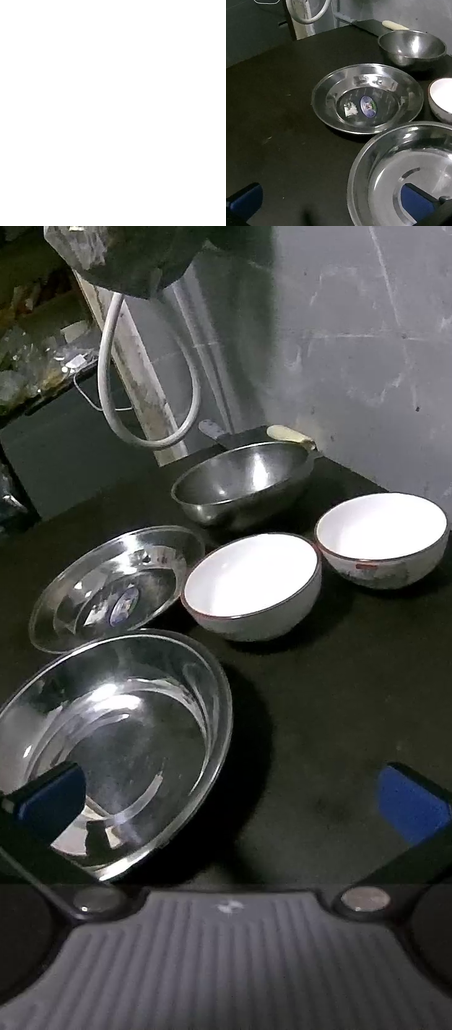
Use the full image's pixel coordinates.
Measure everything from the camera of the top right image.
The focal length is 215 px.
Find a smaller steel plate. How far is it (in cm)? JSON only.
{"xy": [367, 98], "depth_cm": 31.9}
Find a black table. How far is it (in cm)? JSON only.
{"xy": [277, 119], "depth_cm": 31.6}
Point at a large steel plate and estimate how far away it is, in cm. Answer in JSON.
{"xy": [427, 174], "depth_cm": 21.0}
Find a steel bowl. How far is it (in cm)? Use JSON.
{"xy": [411, 49], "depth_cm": 36.8}
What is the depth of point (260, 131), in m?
0.304
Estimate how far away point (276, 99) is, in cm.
35.2
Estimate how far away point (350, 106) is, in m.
0.311
